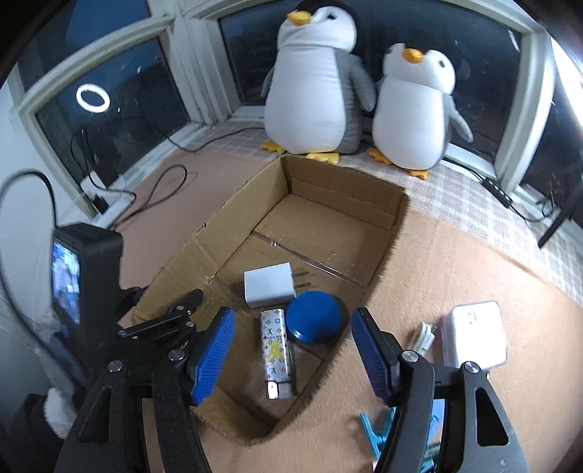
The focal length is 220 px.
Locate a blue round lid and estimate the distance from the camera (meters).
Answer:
(315,317), 0.194 meters

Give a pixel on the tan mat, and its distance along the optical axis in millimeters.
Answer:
(456, 262), 218 millimeters

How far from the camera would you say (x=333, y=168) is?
241 mm

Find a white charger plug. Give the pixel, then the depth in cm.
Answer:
[268, 287], 21.0 cm

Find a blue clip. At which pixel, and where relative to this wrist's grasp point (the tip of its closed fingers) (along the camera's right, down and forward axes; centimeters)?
[370, 431], offset (6.2, 10.9, 0.4)

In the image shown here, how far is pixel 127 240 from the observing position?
0.327 metres

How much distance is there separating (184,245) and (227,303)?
2.96 inches

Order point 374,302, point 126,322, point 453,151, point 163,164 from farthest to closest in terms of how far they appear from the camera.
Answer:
point 163,164 > point 453,151 > point 126,322 > point 374,302

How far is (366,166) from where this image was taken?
0.334 m

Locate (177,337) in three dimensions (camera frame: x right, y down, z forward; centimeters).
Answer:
(-8.9, 6.6, 15.1)

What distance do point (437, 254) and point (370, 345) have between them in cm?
20.3

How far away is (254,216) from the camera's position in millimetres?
276

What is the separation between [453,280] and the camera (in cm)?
20.7

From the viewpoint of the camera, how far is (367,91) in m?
0.262

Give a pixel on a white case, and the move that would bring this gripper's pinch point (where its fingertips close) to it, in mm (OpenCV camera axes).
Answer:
[474,335], offset (169, 40, 20)

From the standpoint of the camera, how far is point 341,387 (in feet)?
0.567

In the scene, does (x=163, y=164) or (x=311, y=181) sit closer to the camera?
(x=311, y=181)

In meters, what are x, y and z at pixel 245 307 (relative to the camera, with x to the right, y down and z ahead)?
(-0.049, 0.055, 0.224)

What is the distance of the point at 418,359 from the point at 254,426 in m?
0.151

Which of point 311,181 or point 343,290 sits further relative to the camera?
point 311,181

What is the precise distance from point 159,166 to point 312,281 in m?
0.487

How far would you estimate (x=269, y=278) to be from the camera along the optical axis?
0.706ft

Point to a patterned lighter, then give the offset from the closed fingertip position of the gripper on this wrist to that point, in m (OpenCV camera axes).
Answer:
(276,349), offset (-0.015, 0.047, 0.053)
